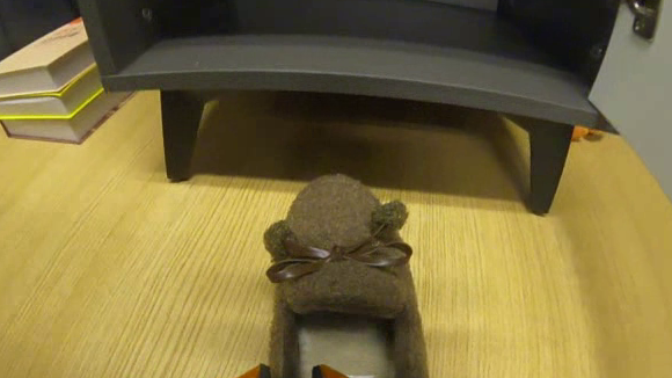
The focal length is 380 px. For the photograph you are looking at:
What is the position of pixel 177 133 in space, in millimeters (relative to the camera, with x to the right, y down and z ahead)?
(-101, -43, 229)

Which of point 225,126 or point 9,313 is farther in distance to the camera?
point 225,126

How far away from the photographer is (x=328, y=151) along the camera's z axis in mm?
283

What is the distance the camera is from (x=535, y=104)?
0.182 m

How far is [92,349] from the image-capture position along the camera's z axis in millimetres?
141

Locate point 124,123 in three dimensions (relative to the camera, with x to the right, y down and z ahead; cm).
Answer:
(-19.5, -7.5, 31.4)

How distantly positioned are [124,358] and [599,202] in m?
0.339

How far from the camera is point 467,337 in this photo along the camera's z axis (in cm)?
16.2

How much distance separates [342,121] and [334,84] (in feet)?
0.441

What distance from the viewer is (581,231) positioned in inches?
8.81

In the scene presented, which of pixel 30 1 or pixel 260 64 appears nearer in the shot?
pixel 260 64

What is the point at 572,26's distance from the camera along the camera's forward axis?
0.728 ft

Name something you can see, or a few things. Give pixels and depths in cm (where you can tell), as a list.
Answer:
- brown fleece slipper [344,296]
- wooden table [55,284]: 16.9 cm

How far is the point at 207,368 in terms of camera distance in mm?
144

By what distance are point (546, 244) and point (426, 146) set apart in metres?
0.127

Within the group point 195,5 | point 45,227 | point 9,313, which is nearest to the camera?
point 9,313

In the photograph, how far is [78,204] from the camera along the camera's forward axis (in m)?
0.225

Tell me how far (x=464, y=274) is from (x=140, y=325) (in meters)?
0.171
